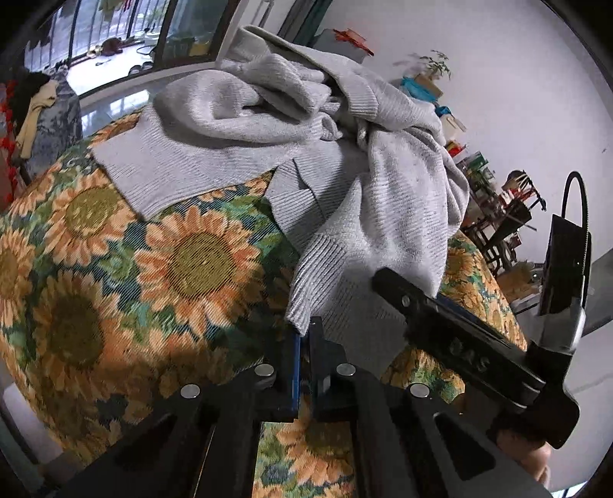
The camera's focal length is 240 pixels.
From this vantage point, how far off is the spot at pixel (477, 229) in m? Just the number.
1.635
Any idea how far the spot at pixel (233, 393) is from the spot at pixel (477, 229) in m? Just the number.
2.176
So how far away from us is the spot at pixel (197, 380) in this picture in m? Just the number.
0.110
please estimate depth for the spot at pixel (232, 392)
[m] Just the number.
0.069
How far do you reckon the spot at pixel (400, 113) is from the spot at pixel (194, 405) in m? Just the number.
0.284
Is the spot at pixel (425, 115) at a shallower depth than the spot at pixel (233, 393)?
nope
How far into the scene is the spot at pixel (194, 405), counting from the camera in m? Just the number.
0.061
